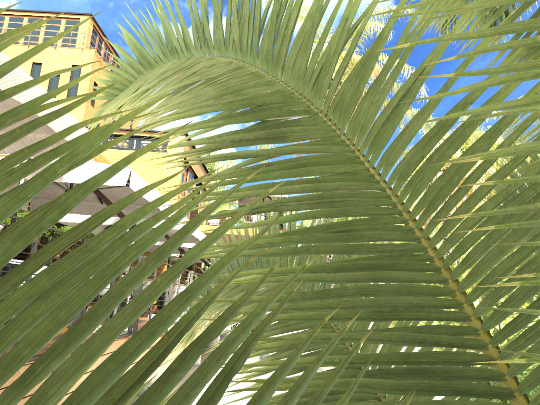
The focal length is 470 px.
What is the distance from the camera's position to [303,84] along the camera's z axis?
968 millimetres

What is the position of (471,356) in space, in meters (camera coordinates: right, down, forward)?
(0.24, 0.19, 0.56)

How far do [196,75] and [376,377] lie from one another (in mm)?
921

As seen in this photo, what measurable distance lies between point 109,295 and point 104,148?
22 centimetres

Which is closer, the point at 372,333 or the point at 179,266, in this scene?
the point at 179,266

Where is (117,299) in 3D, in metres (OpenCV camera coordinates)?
(-0.13, 0.09, 0.40)

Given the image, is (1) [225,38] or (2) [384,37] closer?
(2) [384,37]

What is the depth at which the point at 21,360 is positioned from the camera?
35 cm

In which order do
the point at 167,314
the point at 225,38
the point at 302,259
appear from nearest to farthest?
the point at 167,314 → the point at 225,38 → the point at 302,259

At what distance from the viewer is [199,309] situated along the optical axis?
1.51 feet

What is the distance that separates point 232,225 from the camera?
46cm

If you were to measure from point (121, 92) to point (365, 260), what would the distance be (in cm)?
159

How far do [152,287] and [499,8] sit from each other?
1316mm

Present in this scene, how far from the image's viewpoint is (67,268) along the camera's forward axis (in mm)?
415

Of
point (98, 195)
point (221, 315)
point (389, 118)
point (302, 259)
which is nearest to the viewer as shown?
point (221, 315)

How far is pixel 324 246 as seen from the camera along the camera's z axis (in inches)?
25.6

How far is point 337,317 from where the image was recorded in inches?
23.0

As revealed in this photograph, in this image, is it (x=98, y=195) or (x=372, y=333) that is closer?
(x=372, y=333)

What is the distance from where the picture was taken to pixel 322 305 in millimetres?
587

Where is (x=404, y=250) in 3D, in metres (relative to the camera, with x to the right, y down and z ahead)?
(0.19, 0.08, 0.66)

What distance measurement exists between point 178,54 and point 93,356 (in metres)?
1.32

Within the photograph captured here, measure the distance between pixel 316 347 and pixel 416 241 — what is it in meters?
0.58

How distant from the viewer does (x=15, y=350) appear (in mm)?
347
